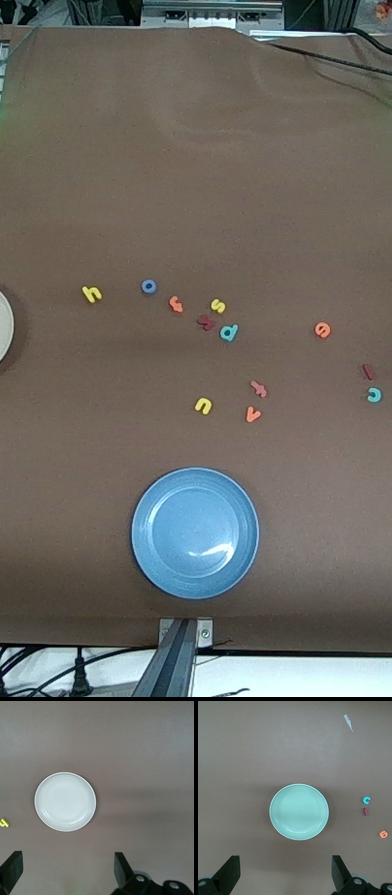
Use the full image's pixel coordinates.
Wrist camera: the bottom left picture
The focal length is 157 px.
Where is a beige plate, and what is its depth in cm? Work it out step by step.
Position in the image: (65, 802)
Edges: (34, 801), (96, 801)
Apparent size = 96 - 34 = 62 px
Actual size: about 20.2 cm
Distance from the camera = focal length * actual size / apparent size = 157 * 20.2 / 62 = 51.2 cm
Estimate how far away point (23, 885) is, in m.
0.623
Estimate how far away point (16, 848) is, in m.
0.581
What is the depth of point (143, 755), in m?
0.488
